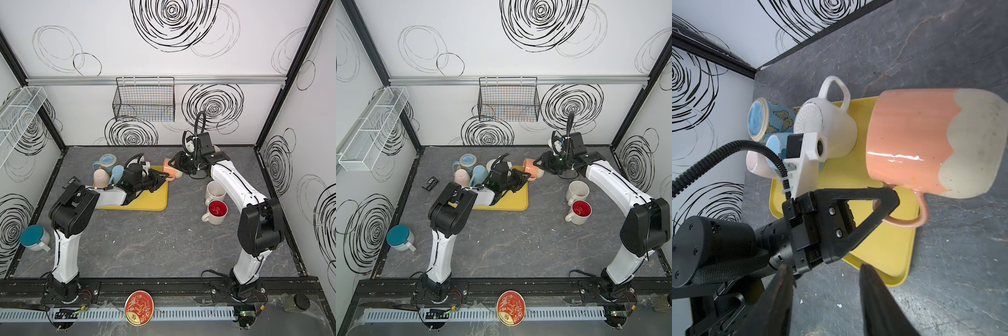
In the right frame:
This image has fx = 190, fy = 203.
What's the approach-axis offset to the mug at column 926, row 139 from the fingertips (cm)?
That'd be 7 cm.
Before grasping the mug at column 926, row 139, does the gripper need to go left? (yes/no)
no
